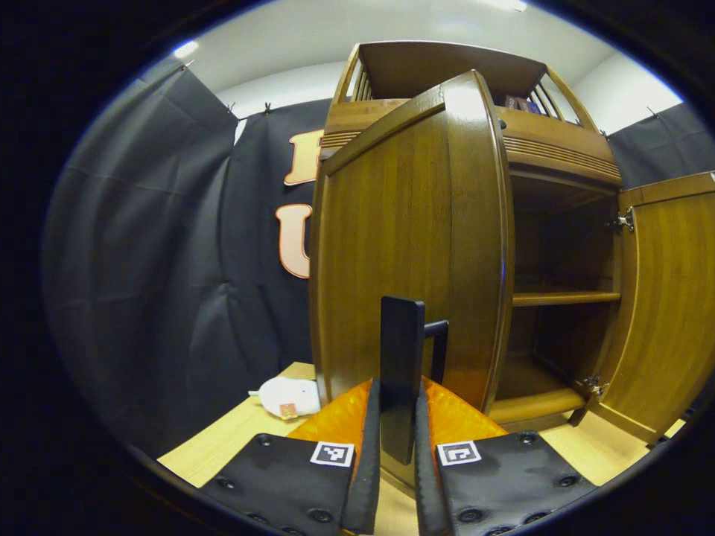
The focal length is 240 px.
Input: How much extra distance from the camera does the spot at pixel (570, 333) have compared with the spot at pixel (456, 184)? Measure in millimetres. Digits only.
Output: 243
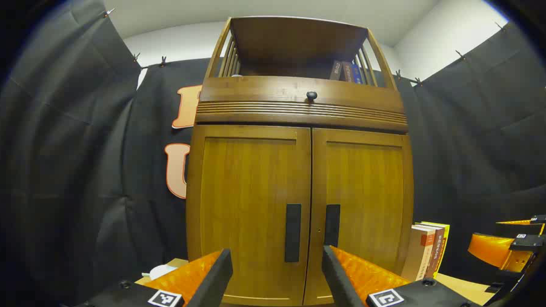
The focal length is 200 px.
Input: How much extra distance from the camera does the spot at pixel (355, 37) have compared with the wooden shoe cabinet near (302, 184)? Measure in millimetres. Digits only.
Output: 257
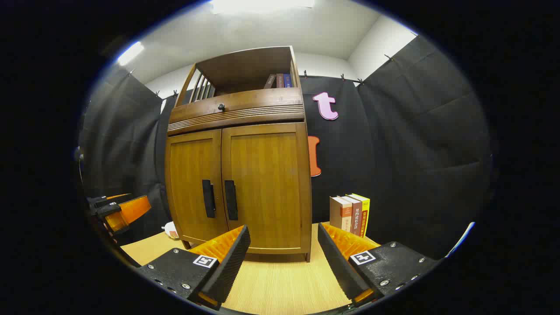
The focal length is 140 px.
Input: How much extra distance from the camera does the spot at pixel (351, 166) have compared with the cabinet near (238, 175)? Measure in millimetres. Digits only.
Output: 537
